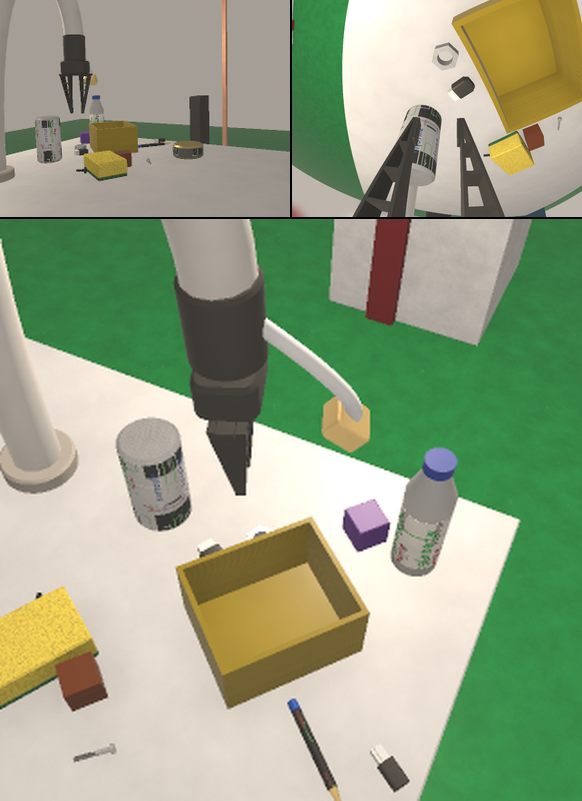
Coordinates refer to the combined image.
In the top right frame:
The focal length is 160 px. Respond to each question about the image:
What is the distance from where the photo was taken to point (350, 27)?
19.1 centimetres

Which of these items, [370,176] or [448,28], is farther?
[370,176]

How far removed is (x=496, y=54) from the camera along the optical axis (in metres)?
0.20

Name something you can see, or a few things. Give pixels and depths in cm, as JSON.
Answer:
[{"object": "nut", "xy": [443, 63], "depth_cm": 20.7}, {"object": "block", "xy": [533, 137], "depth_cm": 25.2}, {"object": "sponge", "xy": [511, 153], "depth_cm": 27.3}, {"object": "can", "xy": [425, 144], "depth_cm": 20.2}, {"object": "bin", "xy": [526, 56], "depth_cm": 18.9}, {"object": "bolt", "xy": [559, 123], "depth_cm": 25.2}]

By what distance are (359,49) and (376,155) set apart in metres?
0.29

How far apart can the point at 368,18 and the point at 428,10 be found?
88mm

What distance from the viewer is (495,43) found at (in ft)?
0.61

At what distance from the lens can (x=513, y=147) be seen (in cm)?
26.3

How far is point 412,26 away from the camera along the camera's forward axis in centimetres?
18.7

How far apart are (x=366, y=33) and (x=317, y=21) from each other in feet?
3.49

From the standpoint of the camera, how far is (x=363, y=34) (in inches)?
7.78

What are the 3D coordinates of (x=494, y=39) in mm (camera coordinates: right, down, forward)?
(75, -93, 183)

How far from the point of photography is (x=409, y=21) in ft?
0.60

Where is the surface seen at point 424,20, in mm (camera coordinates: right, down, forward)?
(-18, -116, 181)

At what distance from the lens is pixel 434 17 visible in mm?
177

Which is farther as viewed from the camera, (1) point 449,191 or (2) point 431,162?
(1) point 449,191

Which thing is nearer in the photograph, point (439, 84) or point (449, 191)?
point (439, 84)

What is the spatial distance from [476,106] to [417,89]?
0.10 meters
